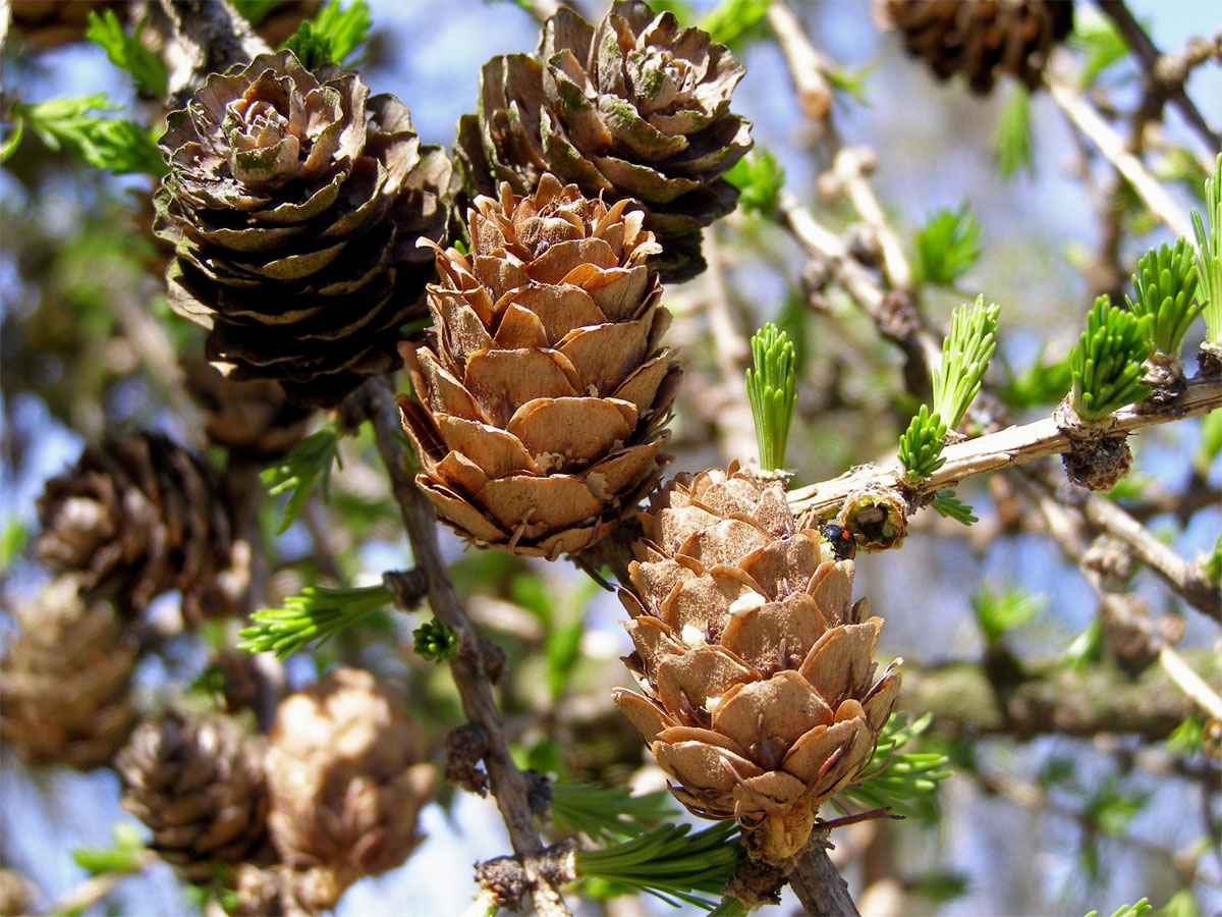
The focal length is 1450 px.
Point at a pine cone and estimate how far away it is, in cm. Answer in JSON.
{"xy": [751, 659], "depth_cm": 11.6}
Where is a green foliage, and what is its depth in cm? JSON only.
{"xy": [311, 617], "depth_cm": 14.7}
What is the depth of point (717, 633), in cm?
11.7
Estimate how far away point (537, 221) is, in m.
0.12
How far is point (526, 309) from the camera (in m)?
0.12
